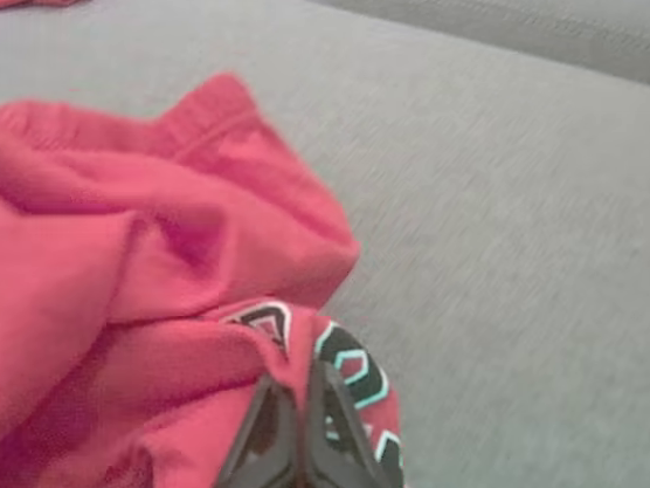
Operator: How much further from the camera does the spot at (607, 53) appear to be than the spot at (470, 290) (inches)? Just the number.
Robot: 11.6
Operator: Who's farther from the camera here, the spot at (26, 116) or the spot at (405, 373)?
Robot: spot at (405, 373)
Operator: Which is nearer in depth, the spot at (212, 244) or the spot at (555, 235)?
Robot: spot at (212, 244)
